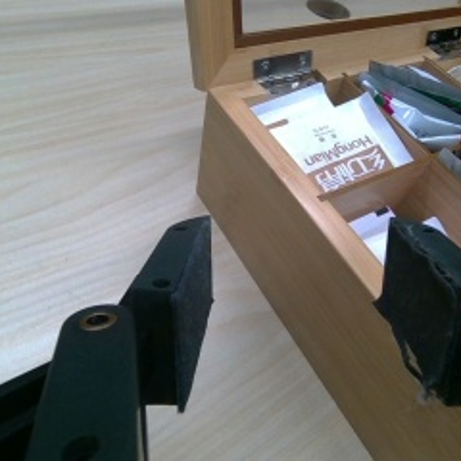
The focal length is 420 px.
1. How far does the camera sit from the lid @ (242, 31)? Roughly is fine.
approximately 20 cm
2. Depth of the hinge @ (283, 72) from the viewer? Roughly is fine.
approximately 22 cm
3. How wide does the hand have to open to take the hinge @ (283, 72)? Roughly is fine.
approximately 2 cm
4. Determine the distance from the hinge @ (283, 72) to the lid @ (242, 31). Roughly is fine.
approximately 3 cm
